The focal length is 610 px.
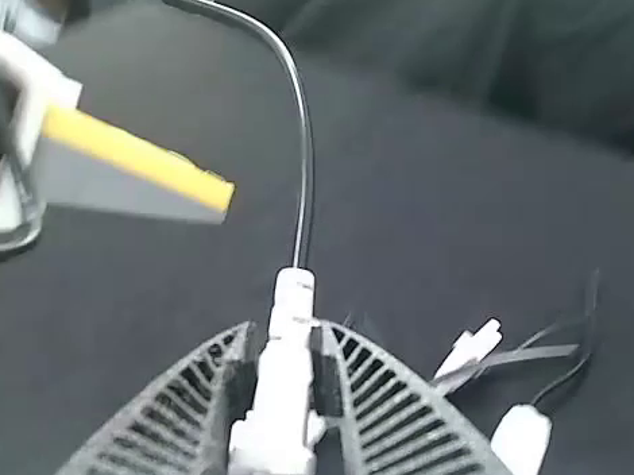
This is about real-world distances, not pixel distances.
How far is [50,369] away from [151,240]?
0.343 feet

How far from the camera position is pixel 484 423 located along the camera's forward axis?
299mm

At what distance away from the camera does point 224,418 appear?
10.3 cm

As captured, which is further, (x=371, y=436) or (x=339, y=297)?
(x=339, y=297)

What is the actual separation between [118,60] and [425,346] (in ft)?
1.403

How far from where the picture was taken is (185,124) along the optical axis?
19.88 inches

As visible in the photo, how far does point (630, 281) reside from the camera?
0.363 meters

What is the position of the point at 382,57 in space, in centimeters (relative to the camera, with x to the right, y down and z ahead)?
(6.1, -16.9, 57.5)

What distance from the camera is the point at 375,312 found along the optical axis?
1.156 ft

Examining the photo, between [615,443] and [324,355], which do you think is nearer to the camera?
[324,355]

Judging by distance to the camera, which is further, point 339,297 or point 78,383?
point 339,297

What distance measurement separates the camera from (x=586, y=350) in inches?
12.94

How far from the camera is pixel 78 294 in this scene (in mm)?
372

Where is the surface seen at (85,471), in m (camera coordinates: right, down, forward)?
(-0.032, 0.032, 0.085)

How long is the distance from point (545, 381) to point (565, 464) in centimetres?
4.5

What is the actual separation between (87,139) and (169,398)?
3.88 inches

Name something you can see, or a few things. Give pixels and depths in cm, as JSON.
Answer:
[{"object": "white two-prong plug", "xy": [278, 396], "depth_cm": 11.4}]

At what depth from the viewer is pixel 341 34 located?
1.955ft
